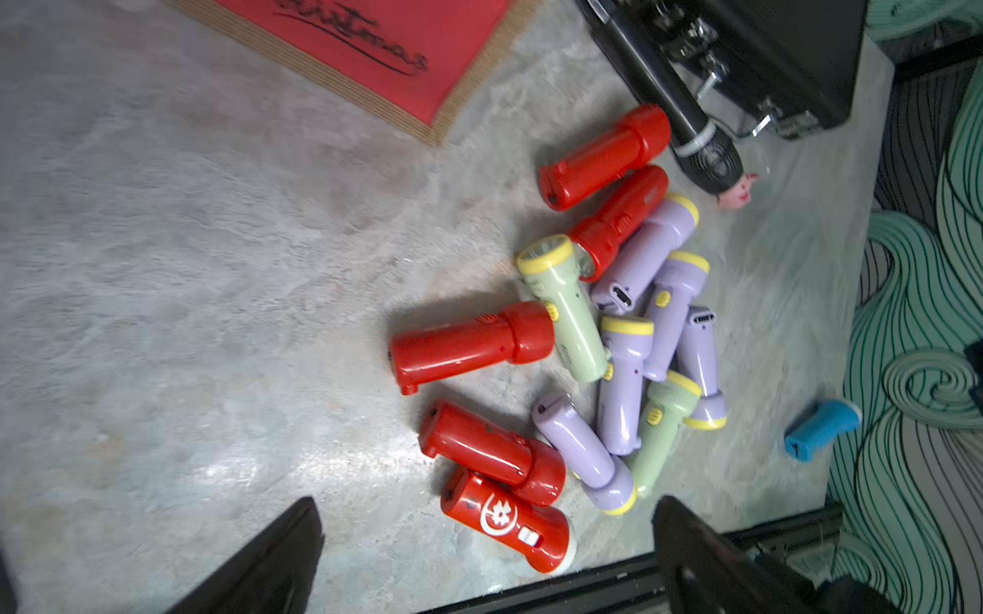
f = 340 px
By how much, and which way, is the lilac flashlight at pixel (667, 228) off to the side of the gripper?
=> Just about 0.175 m to the right.
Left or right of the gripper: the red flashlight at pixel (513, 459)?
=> Looks like right.
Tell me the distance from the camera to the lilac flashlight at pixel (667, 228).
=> Depth: 0.330 m.
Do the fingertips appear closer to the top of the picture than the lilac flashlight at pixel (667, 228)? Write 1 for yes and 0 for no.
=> 0.
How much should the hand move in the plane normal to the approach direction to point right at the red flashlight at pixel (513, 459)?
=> Go 0.023 m to the right and 0.134 m down.
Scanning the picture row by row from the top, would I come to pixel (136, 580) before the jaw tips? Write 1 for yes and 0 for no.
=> 0.
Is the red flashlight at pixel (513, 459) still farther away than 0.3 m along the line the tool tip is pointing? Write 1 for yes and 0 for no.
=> 0
